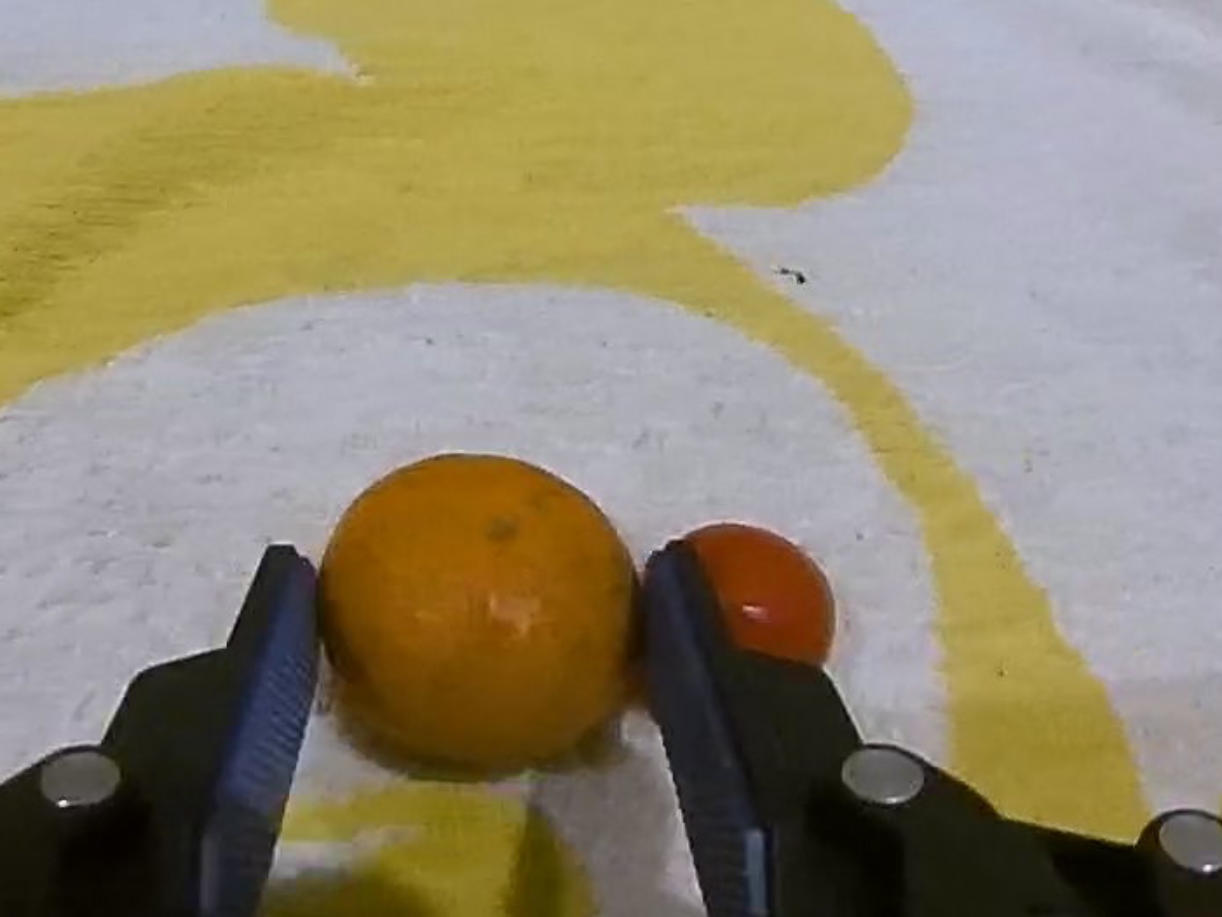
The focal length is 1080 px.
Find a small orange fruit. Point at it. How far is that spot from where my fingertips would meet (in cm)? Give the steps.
Where the fingertips would meet: pixel (477, 580), depth ≈ 13.1 cm
Small orange fruit: pixel (476, 593), depth ≈ 11.5 cm
Ahead = object depth - fingertip depth = 11.5 - 13.1 = -1.6 cm
Right of the fingertips ≈ 0.0 cm
Down from the fingertips ≈ -0.3 cm
Distance = √(ahead² + right² + down²) = √((-1.6)² + 0.0² + (-0.3)²) = 1.6 cm
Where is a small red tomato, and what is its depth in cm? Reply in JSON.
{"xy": [767, 584], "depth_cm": 12.8}
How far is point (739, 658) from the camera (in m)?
0.096
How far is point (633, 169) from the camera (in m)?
0.205
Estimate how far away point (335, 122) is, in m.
0.199
